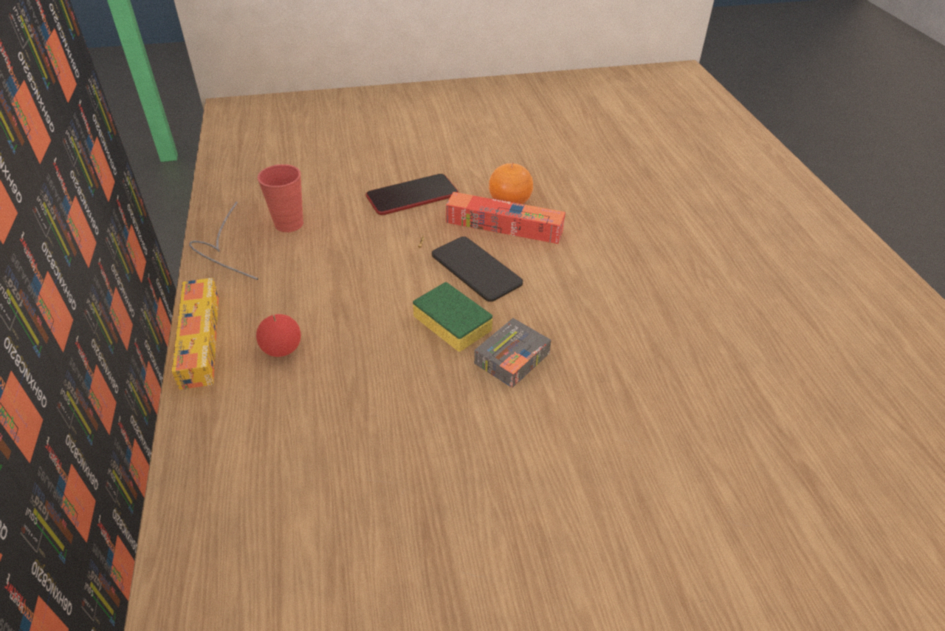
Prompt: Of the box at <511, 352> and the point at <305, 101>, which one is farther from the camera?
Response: point at <305, 101>

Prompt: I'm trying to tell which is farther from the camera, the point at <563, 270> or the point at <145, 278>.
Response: point at <145, 278>

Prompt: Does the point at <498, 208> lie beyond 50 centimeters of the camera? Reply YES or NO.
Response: YES

